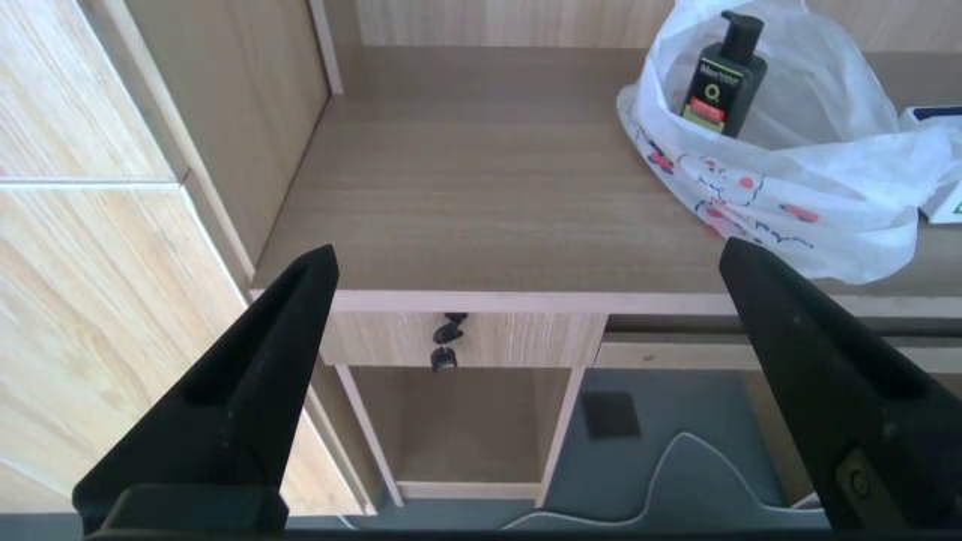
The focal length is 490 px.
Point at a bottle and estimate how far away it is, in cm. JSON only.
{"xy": [729, 72], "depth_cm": 50.3}
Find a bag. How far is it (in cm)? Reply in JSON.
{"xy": [813, 187], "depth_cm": 38.9}
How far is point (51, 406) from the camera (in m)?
0.59
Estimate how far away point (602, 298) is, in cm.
43.2
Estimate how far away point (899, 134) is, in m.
0.35
